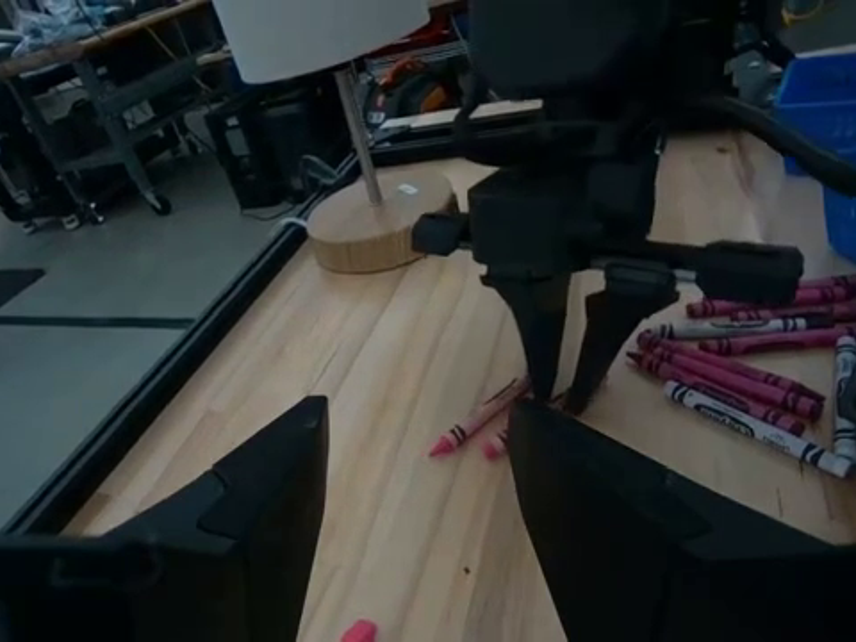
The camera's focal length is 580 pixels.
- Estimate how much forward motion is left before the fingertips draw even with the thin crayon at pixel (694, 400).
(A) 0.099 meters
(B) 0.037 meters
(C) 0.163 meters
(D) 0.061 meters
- C
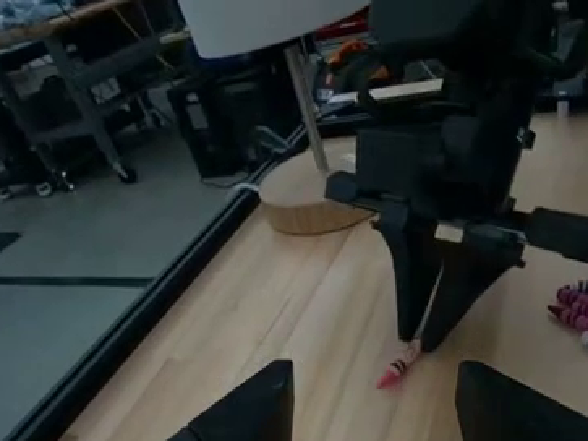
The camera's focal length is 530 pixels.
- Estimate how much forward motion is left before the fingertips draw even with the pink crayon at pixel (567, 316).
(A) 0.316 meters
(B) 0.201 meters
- B
